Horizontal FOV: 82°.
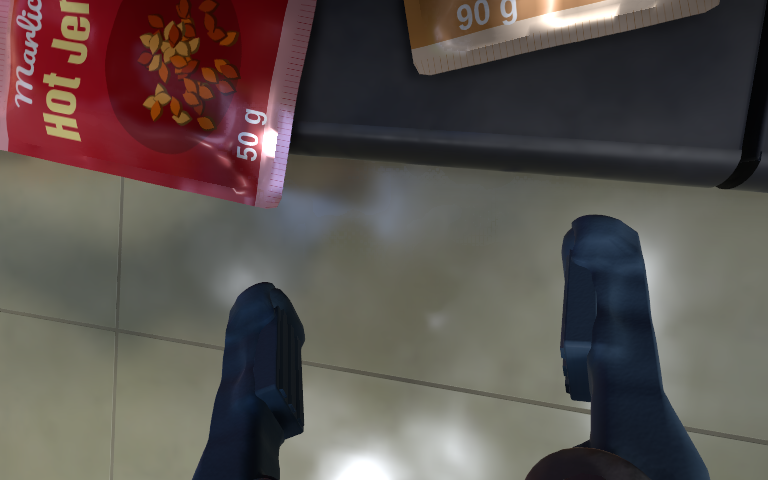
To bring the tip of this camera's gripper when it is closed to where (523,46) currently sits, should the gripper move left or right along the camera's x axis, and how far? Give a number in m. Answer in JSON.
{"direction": "right", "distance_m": 0.052}

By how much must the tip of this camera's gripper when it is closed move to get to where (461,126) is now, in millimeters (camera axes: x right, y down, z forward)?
(28, -68, 99)

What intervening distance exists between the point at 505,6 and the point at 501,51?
0.060ft

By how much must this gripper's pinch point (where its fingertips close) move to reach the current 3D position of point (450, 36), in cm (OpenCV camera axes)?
(2.0, -10.5, 8.2)

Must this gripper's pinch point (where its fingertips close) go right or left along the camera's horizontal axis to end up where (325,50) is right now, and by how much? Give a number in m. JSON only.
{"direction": "left", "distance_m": 0.041}

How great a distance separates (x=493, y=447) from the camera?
13.04 inches

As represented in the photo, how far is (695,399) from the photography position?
0.30 metres

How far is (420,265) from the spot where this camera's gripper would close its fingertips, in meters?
0.21

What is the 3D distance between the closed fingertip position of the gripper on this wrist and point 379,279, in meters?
0.22

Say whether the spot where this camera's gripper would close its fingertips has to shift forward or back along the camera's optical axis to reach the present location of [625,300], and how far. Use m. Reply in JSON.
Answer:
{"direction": "back", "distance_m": 0.036}

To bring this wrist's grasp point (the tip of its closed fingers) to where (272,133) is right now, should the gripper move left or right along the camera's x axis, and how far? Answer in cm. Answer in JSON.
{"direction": "left", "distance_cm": 6.9}

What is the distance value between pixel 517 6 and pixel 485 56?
0.02 meters

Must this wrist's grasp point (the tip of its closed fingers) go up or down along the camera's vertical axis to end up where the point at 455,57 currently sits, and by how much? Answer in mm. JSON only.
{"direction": "up", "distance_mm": 97}

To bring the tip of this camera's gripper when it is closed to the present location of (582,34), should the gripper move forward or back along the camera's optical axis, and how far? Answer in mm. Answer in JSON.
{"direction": "forward", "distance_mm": 73}

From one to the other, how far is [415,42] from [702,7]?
0.396 ft

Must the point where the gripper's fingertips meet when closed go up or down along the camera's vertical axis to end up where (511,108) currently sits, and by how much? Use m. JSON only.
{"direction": "up", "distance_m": 0.076}

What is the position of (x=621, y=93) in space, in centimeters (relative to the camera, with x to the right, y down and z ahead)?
(11.0, -6.8, 20.6)

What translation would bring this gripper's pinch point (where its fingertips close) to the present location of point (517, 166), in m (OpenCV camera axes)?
(0.058, -0.049, 0.105)

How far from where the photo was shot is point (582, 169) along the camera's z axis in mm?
220

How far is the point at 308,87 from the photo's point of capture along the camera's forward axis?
23.5 cm
